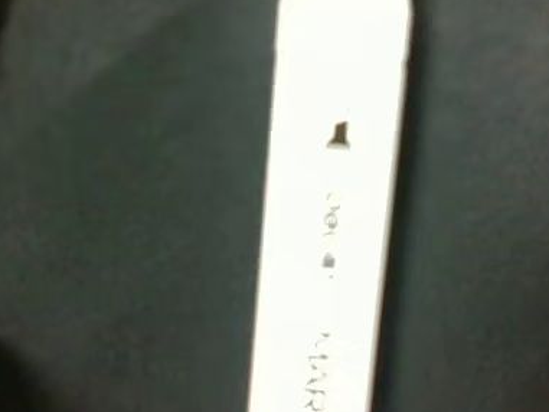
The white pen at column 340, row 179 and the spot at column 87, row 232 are 3.6 cm apart.
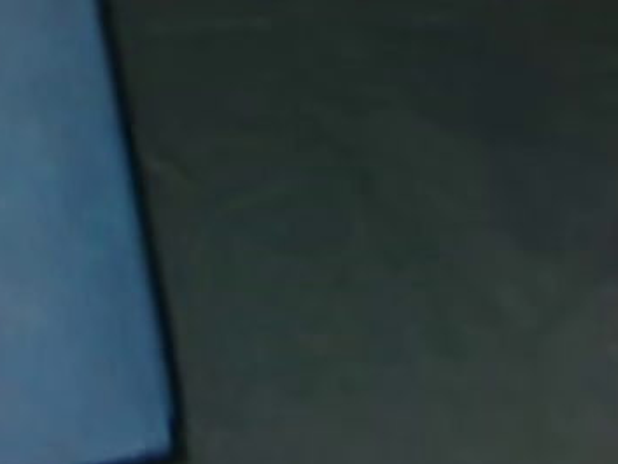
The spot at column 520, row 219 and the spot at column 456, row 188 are 3.2 cm apart.
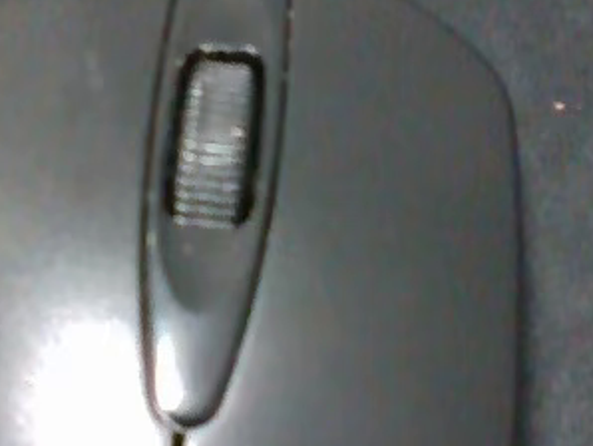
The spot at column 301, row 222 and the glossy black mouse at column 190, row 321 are 1.4 cm apart.
